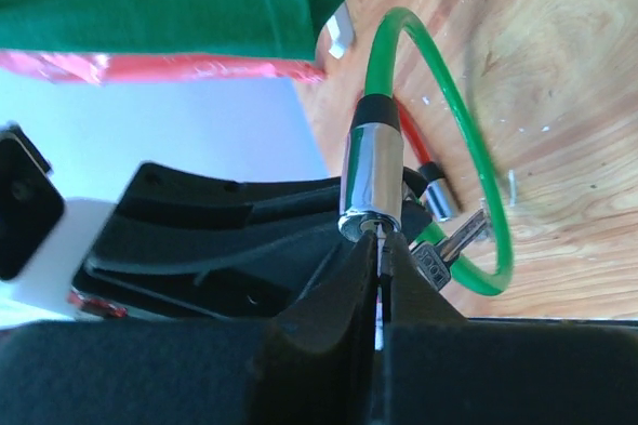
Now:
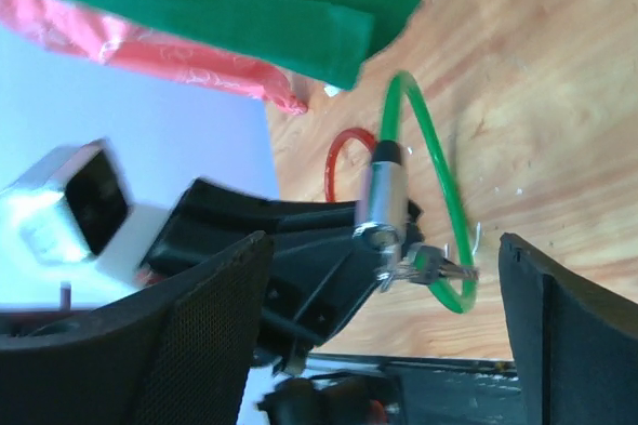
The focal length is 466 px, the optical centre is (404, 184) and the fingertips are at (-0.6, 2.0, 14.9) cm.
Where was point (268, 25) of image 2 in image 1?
[188, 11]
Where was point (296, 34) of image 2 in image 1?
[224, 12]
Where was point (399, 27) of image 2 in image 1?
out of view
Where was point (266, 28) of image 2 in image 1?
[183, 17]
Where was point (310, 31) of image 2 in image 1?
[237, 6]
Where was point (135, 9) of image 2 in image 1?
[27, 36]
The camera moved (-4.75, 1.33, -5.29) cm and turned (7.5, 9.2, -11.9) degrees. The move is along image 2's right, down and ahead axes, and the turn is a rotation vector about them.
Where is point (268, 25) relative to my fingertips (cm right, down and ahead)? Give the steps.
In image 1: (188, 11)
Lens distortion: small
Corrected for the turn = (188, 11) rotated by (-7.5, -9.2, 11.9) degrees = (140, 16)
Parallax in x = 140 − 268 = -128 px
Pixels from centre = 140 − 404 = -264 px
Depth = (focal length × move right − pixels from centre × move ahead) ÷ parallax = (466 × (-4.75) − (-264) × (-5.29)) ÷ (-128) = (-2213.5 − 1396.56) ÷ (-128) = -3610.06 ÷ (-128) = 28.2 cm
Right of the camera = (x − centre x) × depth ÷ focal length = (268 − 404) × 28.2 ÷ 466 = -8.2 cm
Down from the camera = (y − centre y) × depth ÷ focal length = (25 − 184) × 28.2 ÷ 466 = -9.6 cm
Offset = (right, down, depth) − fingertips = (-8.2, -9.6, 28.2) − (-0.6, 2.0, 14.9) = (-7.6, -11.6, 13.3) cm
Between the fingers? no
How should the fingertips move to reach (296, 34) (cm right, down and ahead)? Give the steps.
In image 1: (224, 12)
Lens distortion: small
Corrected for the turn = (224, 12) rotated by (-7.5, -9.2, 11.9) degrees = (178, 27)
Parallax in x = 178 − 296 = -118 px
Pixels from centre = 178 − 404 = -226 px
Depth = (focal length × move right − pixels from centre × move ahead) ÷ parallax = (466 × (-4.75) − (-226) × (-5.29)) ÷ (-118) = (-2213.5 − 1195.54) ÷ (-118) = -3409.04 ÷ (-118) = 28.9 cm
Right of the camera = (x − centre x) × depth ÷ focal length = (296 − 404) × 28.9 ÷ 466 = -6.7 cm
Down from the camera = (y − centre y) × depth ÷ focal length = (34 − 184) × 28.9 ÷ 466 = -9.3 cm
Offset = (right, down, depth) − fingertips = (-6.7, -9.3, 28.9) − (-0.6, 2.0, 14.9) = (-6.1, -11.3, 14.0) cm
Between the fingers? no
